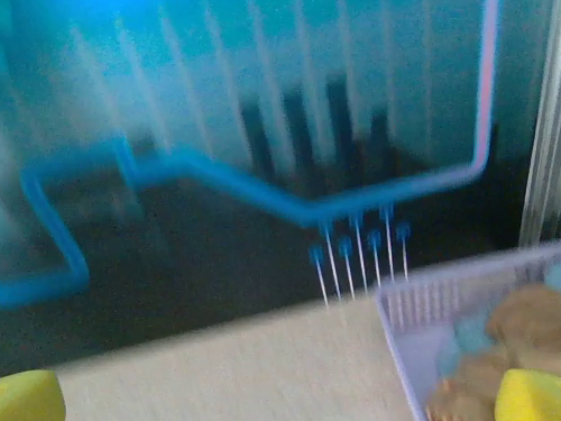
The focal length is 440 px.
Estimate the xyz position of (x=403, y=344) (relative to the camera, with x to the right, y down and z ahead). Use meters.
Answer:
(0.138, 0.150, 0.489)

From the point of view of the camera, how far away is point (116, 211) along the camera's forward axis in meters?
0.464

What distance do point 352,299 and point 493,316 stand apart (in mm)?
173

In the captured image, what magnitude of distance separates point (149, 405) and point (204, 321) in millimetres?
121

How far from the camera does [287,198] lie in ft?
1.598

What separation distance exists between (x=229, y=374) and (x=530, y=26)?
1.582 feet

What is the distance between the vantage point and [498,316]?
1.482 feet

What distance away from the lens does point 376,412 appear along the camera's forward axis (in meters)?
0.447

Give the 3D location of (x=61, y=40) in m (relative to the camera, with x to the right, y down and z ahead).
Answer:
(-0.184, -0.142, 0.368)

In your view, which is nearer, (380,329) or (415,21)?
(415,21)

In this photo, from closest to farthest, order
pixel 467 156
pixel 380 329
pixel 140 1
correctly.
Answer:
1. pixel 140 1
2. pixel 467 156
3. pixel 380 329

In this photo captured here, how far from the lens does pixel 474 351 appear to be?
0.437 meters

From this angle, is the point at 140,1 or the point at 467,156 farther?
the point at 467,156

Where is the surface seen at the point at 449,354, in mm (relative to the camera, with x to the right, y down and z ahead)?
(178, 151, 458)

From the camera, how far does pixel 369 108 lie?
442 mm

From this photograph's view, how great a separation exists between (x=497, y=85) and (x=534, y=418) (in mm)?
435

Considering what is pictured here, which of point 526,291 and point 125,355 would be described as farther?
point 125,355

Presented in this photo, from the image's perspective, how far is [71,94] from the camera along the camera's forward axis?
39.3cm

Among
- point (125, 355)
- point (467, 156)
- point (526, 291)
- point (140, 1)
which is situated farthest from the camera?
point (125, 355)

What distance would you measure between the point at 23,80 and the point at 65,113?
0.139 ft

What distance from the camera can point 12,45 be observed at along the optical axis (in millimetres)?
364

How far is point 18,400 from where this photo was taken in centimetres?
7.7

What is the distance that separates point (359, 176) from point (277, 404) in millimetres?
267
